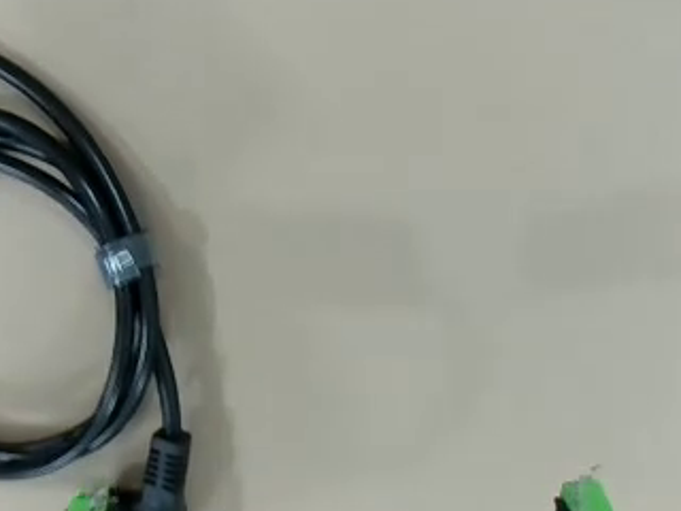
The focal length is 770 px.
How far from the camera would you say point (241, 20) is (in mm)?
232

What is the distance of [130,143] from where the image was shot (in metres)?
0.246

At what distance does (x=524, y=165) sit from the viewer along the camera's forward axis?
0.236 metres

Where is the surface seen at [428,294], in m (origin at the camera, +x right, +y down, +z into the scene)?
(0.029, 0.013, 0.250)

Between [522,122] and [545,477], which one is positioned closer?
[522,122]

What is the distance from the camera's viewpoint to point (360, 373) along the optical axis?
25.9 centimetres

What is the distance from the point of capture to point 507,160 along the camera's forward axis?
0.236 metres

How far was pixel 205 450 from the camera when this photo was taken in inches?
10.74

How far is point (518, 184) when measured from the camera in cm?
23.7

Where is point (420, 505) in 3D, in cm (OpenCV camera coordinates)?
(2.9, 9.1, 27.0)

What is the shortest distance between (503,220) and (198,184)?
9.8cm

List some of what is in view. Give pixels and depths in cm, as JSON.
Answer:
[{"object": "table", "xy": [511, 101], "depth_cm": 23.1}]

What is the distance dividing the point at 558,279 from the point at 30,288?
0.600 feet

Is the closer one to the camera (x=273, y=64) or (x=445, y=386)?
(x=273, y=64)

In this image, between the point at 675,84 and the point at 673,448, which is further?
the point at 673,448

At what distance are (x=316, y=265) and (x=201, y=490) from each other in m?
0.100

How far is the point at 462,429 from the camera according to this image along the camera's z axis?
0.261m

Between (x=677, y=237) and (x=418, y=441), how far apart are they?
113mm
